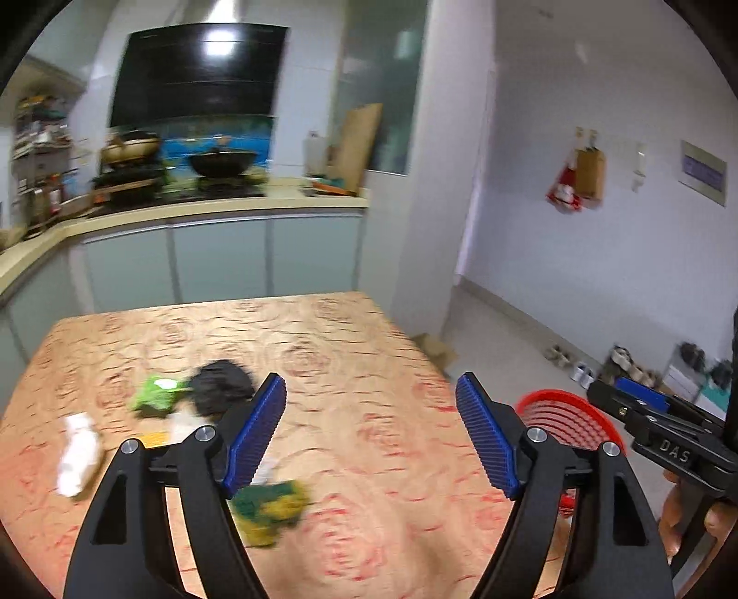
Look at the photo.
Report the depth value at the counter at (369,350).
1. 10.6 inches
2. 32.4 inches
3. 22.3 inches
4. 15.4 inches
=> 4. 15.4 inches
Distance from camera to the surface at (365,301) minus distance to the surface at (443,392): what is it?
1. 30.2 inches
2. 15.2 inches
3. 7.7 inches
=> 3. 7.7 inches
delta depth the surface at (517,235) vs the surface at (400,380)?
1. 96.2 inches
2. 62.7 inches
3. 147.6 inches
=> 2. 62.7 inches
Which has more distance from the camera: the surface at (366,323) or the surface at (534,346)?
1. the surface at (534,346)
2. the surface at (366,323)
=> 1. the surface at (534,346)
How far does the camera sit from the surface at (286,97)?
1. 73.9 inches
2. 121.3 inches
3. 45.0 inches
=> 3. 45.0 inches
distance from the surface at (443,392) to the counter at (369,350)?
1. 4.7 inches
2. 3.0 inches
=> 1. 4.7 inches
